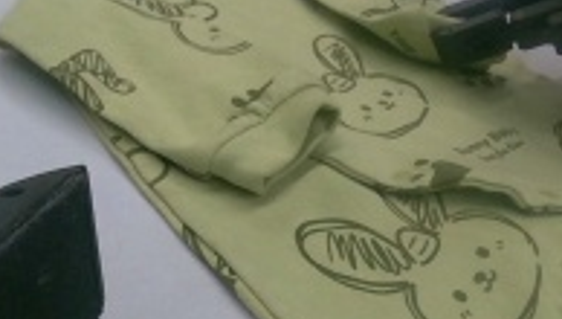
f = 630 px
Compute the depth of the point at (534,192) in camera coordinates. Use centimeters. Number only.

25.5

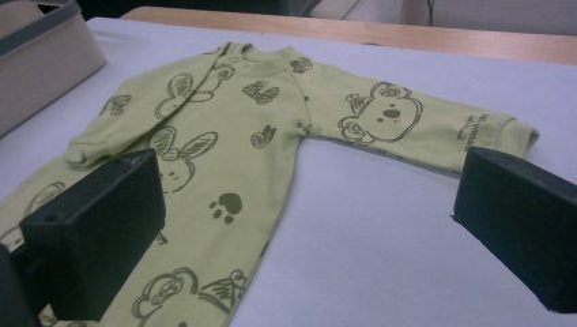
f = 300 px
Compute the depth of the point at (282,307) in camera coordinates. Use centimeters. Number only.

18.7

